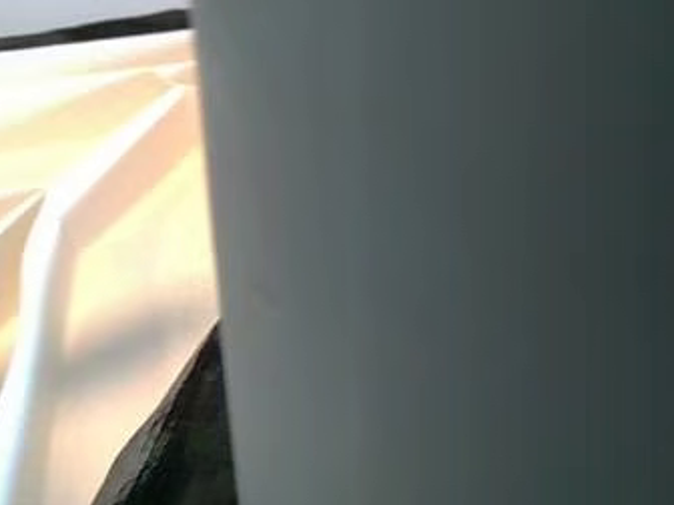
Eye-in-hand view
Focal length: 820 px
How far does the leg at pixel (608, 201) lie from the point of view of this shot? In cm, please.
Approx. 4 cm

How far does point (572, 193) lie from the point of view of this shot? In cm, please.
Approx. 4 cm

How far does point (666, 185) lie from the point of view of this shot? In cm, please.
Approx. 4 cm

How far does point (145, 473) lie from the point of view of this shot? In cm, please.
Approx. 7 cm

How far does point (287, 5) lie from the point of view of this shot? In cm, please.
Approx. 5 cm

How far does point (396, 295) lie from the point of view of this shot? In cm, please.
Approx. 5 cm

